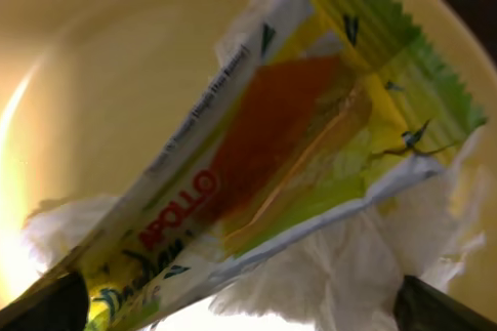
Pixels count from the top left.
[request] How big a vertical shift, in the gripper frame, aims the gripper at the yellow plate at (75, 78)? Answer in a sentence.
[reply] To line the gripper up with the yellow plate at (75, 78) in its own frame, it must move 5.6 cm up.
[request] Give the lateral move that would center the gripper on the yellow plate at (75, 78). Answer in a sentence.
[reply] To be in line with the yellow plate at (75, 78), the fingertips should slide 5.8 cm to the left.
[request] If the end effector travels 7 cm straight along where it's pointed, does it stop short of the yellow plate at (75, 78)? (Y/N)
[reply] N.
